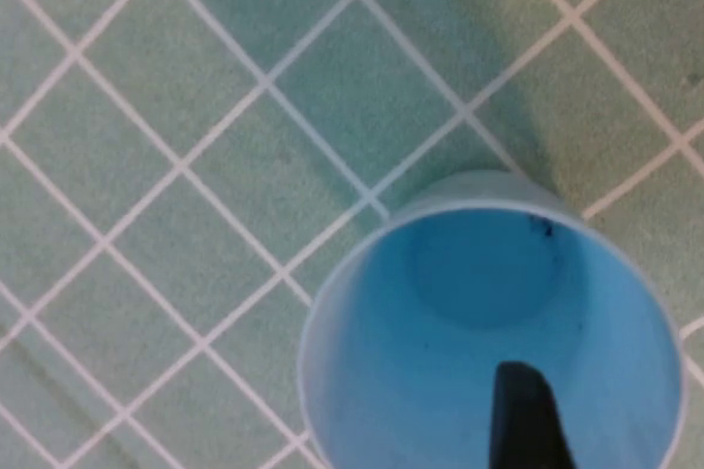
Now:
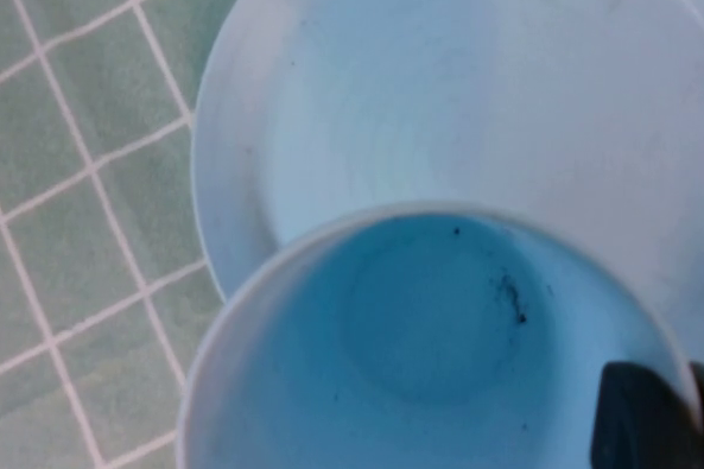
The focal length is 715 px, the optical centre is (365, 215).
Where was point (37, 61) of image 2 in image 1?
out of view
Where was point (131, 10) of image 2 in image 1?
out of view
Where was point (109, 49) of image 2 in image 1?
out of view
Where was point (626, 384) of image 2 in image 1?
on the gripper
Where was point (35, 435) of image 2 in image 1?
out of view
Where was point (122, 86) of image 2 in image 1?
out of view
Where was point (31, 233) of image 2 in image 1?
out of view
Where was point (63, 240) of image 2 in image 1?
out of view
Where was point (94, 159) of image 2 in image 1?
out of view
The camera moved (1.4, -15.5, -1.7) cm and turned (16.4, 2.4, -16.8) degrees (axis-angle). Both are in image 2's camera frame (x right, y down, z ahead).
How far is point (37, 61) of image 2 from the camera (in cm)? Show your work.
Same point in image 1: out of view, so can't triangulate
Depth ~ 26.7 cm
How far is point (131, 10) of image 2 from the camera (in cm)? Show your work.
Same point in image 1: out of view, so can't triangulate
Depth ~ 26.2 cm
